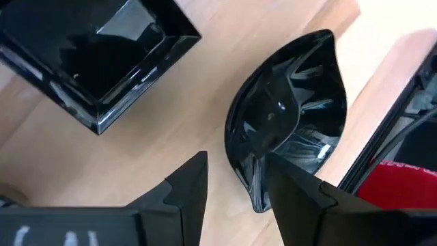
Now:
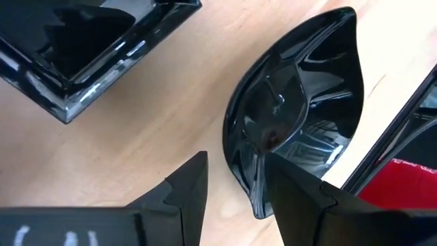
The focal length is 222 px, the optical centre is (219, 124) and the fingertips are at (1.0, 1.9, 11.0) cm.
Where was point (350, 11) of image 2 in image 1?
[328, 33]
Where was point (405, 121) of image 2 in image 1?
[392, 124]
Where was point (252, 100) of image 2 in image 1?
[250, 109]
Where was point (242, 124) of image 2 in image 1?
[241, 129]
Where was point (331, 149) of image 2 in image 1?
[319, 147]
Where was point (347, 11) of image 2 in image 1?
[325, 33]
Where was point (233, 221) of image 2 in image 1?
[237, 220]
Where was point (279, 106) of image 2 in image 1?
[274, 113]
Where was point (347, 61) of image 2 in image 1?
[330, 73]
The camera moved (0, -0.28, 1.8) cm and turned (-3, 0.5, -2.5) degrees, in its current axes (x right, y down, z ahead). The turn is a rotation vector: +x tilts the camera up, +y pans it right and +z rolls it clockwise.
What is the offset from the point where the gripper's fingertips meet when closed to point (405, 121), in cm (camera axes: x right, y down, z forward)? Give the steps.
In image 1: (392, 124)
Lens distortion: small
Without the rotation = (392, 124) rotated by (3, -0.5, 2.5) degrees = (389, 120)
Shift in x = 389 - 405 = -16 px
Pixels from centre = 389 - 219 = 170 px
Depth = (focal length * move right - pixels from centre * move ahead) / shift = (222 * 0 - 170 * 1.8) / (-16) = (0 - 306) / (-16) = -306 / (-16) = 19.1 cm
Right of the camera: about 16.2 cm
Down from the camera: about -0.3 cm
From the fingertips = (right, down, depth) - fingertips = (16.2, -0.3, 19.1) - (1.0, 1.9, 11.0) = (15.2, -2.2, 8.1) cm
Between the fingers? no
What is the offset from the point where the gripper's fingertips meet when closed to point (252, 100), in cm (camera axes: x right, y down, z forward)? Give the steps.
In image 1: (250, 109)
Lens distortion: small
Without the rotation = (250, 109) rotated by (3, -0.5, 2.5) degrees = (249, 99)
Shift in x = 249 - 252 = -3 px, too small to triangulate
Depth by eye: about 10.4 cm
Right of the camera = (x - centre x) * depth / focal length = (252 - 219) * 10.4 / 222 = 1.5 cm
Down from the camera = (y - centre y) * depth / focal length = (100 - 124) * 10.4 / 222 = -1.1 cm
From the fingertips = (right, down, depth) - fingertips = (1.5, -1.1, 10.4) - (1.0, 1.9, 11.0) = (0.5, -3.0, -0.6) cm
Between the fingers? no
